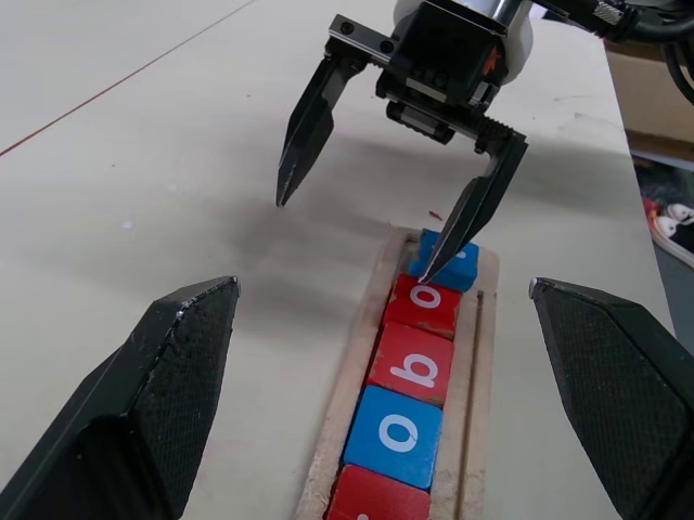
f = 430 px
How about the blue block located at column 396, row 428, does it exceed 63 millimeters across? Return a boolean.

False

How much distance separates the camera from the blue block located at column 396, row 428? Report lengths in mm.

Around 146 millimeters.

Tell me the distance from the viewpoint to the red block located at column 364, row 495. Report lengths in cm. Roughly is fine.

Around 13 centimeters.

